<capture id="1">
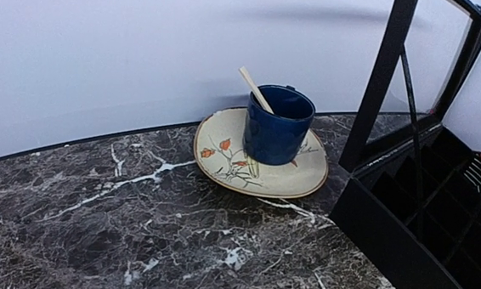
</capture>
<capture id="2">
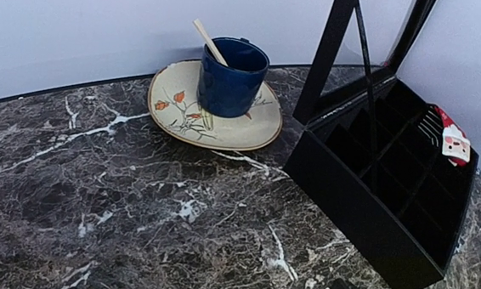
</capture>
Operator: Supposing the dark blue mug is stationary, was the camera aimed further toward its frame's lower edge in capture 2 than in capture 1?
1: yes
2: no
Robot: 1
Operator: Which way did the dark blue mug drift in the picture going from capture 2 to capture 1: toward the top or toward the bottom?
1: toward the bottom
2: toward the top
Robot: 1
